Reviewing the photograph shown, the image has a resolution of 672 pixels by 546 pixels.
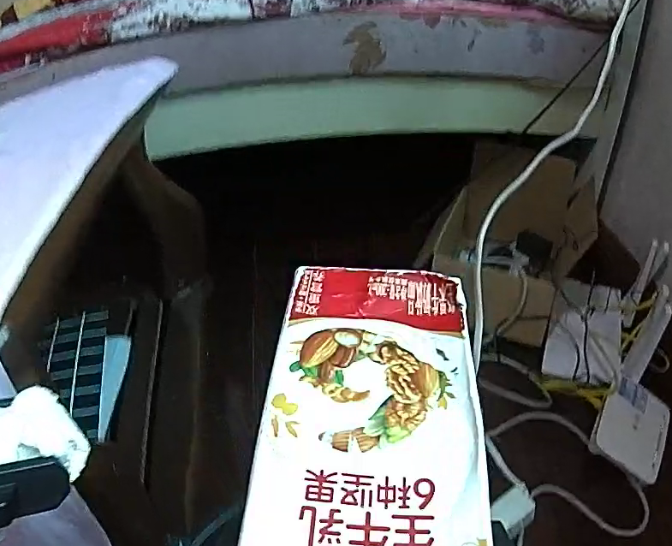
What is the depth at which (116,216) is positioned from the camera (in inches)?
28.81

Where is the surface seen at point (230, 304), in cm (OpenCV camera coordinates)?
(-18.2, 5.1, 90.2)

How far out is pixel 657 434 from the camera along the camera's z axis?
2.008 feet

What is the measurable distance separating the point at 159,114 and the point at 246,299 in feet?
1.158

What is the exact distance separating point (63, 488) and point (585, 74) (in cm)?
90.7

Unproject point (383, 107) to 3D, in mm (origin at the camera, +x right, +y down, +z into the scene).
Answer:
(71, -264, 801)

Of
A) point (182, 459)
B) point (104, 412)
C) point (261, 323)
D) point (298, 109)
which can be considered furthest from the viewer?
point (261, 323)

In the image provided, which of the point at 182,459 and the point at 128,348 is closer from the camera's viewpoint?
the point at 182,459

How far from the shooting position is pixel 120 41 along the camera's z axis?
66.3cm

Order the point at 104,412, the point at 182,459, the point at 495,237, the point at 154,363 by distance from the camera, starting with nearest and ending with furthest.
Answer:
the point at 182,459
the point at 104,412
the point at 154,363
the point at 495,237

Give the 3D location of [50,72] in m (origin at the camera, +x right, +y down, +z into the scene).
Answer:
(-0.415, -0.321, 0.663)

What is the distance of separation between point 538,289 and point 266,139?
1.550ft

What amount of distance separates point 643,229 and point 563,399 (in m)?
0.371

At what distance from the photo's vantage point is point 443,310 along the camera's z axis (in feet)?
0.475

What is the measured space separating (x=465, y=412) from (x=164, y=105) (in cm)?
75.1

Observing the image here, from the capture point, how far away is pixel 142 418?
0.603m

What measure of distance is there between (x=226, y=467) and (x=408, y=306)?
574mm

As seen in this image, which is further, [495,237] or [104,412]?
[495,237]

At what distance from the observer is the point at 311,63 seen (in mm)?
735

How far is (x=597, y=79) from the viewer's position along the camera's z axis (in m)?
0.782

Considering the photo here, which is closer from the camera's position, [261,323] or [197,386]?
[197,386]

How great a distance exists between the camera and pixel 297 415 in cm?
11.6

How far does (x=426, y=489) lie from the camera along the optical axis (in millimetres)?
99
